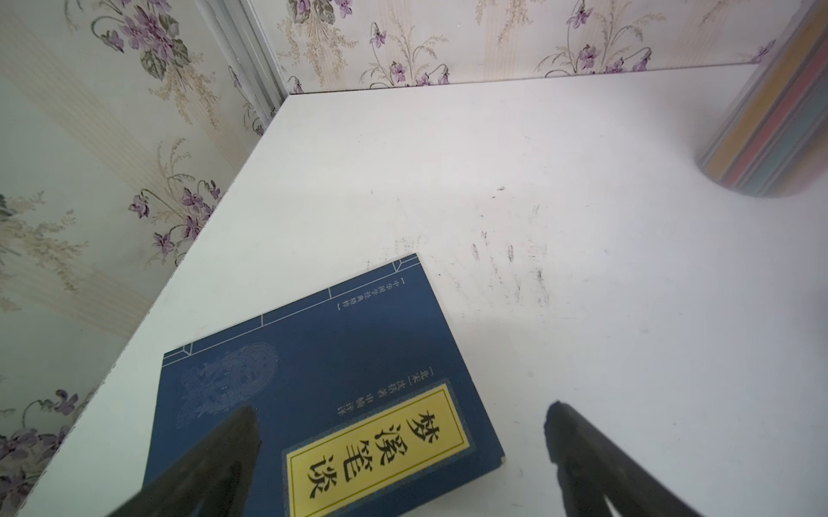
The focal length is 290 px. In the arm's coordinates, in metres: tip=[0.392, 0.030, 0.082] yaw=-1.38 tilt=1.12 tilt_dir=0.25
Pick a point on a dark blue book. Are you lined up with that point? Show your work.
Dark blue book: pixel (346, 367)
Spot straight below the gripper: (427, 443)
Gap right in the picture ≈ -0.048 m
Gap up in the picture ≈ 0.039 m
Picture right, in the arm's axes = (cos(yaw), sin(yaw)) = (cos(-1.38), sin(-1.38)) = (0.190, -0.982)
Picture up, in the arm's axes = (-sin(yaw), cos(yaw)) = (0.982, 0.190)
Move = gap right × picture right + gap up × picture up = -0.048 × (0.190, -0.982) + 0.039 × (0.982, 0.190) = (0.029, 0.055) m
Target = tip + move = (0.392, 0.030) + (0.029, 0.055) = (0.421, 0.085) m
Distance to move = √(0.029² + 0.055²) = 0.062 m
Lined up (within 0.02 m)? 0.062 ≥ 0.02, so no
